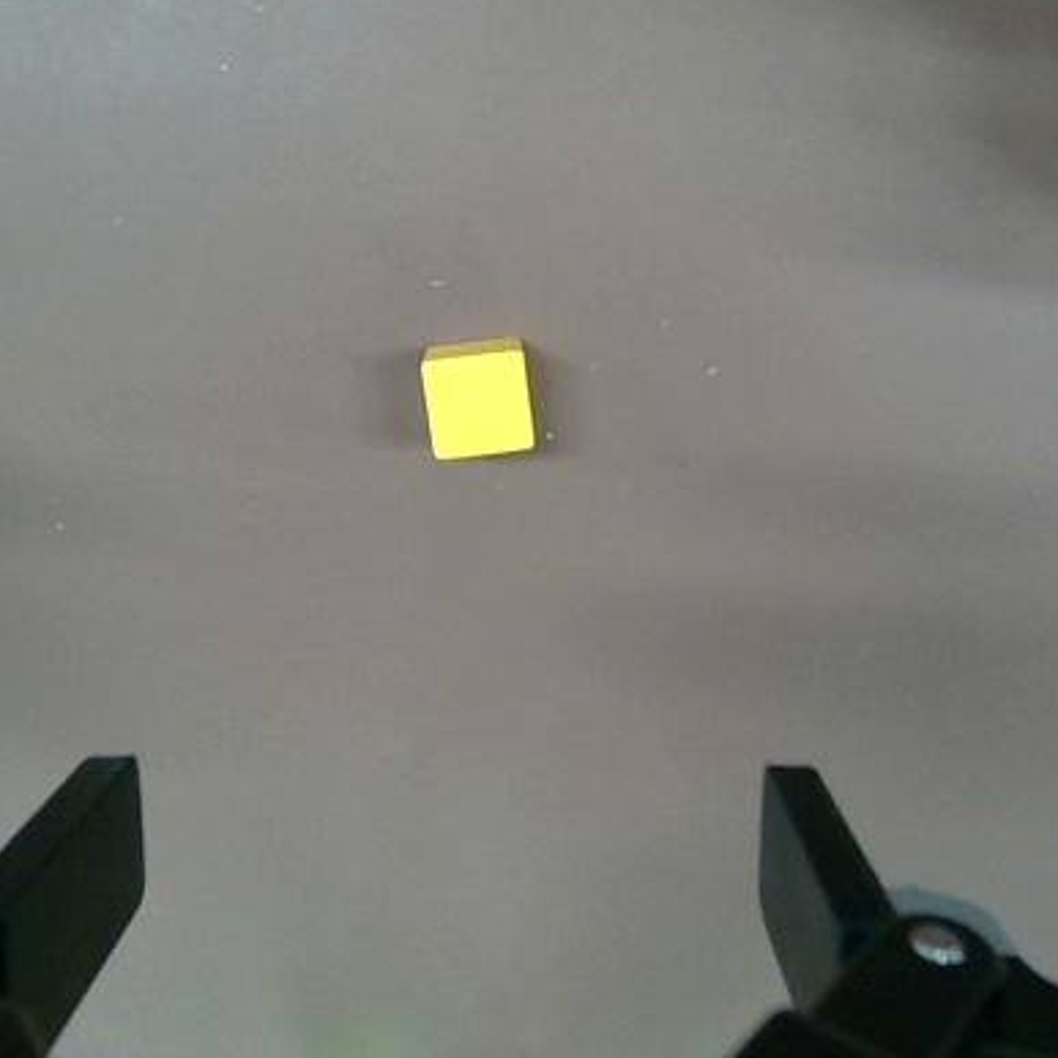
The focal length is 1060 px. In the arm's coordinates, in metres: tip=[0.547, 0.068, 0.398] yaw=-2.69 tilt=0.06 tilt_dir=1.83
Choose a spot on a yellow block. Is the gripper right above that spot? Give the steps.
Yellow block: pixel (474, 381)
Where the gripper would land: (510, 403)
Offset right in the picture: about -0.017 m
Offset up in the picture: about 0.011 m
Picture right, in the arm's axes = (cos(yaw), sin(yaw)) = (cos(-2.69), sin(-2.69)) = (-0.900, -0.436)
Picture up, in the arm's axes = (-sin(yaw), cos(yaw)) = (0.436, -0.900)
Move = offset right * picture right + offset up * picture up = -0.017 * (-0.900, -0.436) + 0.011 * (0.436, -0.900) = (0.020, -0.002) m
New position = tip + move = (0.547, 0.068) + (0.020, -0.002) = (0.567, 0.066) m
Distance to move = sqrt(0.020^2 + (-0.002)^2) = 0.02010 m
Lined up (within 0.02 m)? 0.02010 >= 0.02, so no
